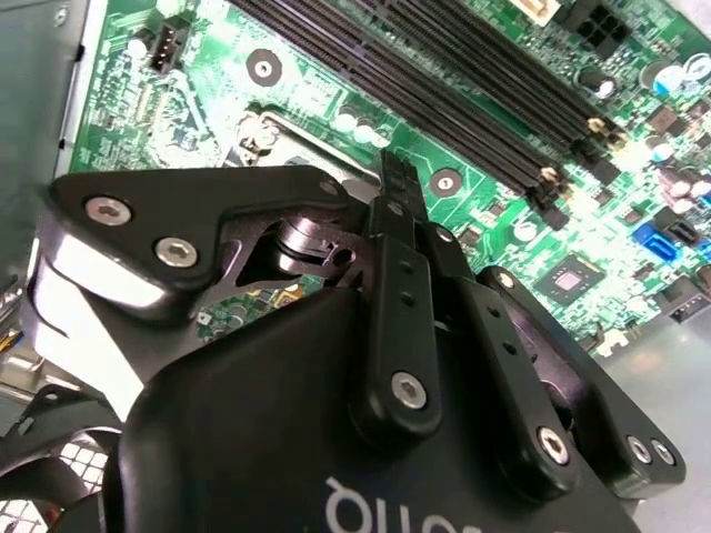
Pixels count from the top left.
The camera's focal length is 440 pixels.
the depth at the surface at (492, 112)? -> 15 cm
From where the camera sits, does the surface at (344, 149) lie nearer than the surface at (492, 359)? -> No
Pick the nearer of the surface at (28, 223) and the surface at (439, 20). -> The surface at (439, 20)
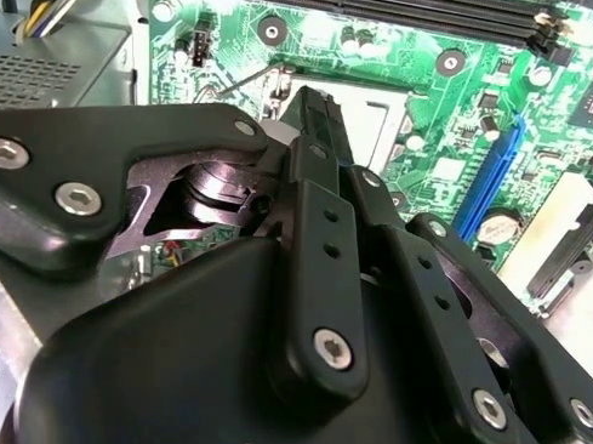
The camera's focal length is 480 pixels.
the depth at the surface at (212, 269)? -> 8 cm
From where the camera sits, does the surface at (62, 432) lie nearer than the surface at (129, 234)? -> Yes
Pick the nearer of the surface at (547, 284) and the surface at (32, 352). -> The surface at (32, 352)
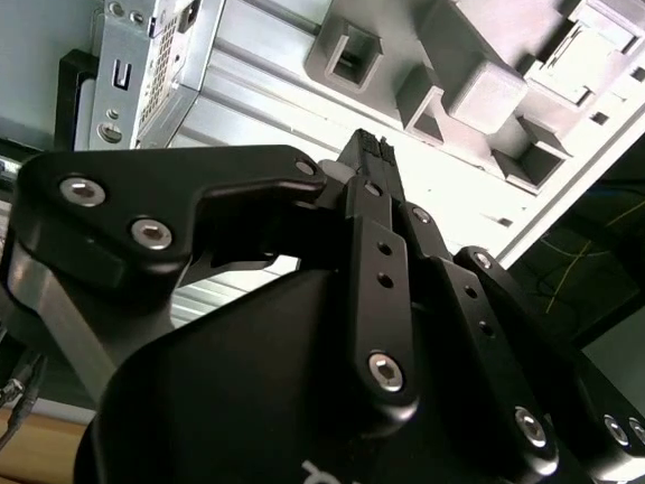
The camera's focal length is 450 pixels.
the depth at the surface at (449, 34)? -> 25 cm
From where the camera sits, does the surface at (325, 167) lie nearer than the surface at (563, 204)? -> Yes
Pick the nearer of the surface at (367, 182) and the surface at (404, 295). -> The surface at (404, 295)
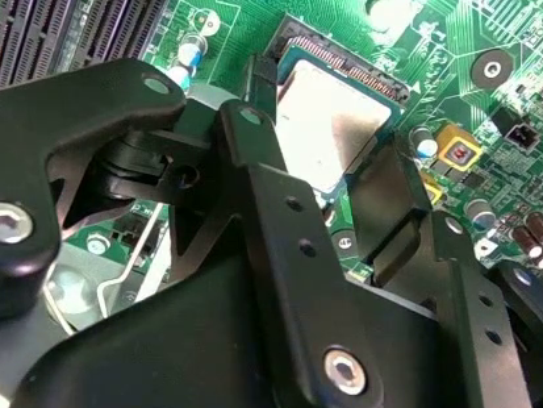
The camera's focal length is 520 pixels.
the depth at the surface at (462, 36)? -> 14 cm
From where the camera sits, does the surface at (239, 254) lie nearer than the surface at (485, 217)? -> Yes
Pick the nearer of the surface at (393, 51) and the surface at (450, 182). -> The surface at (393, 51)
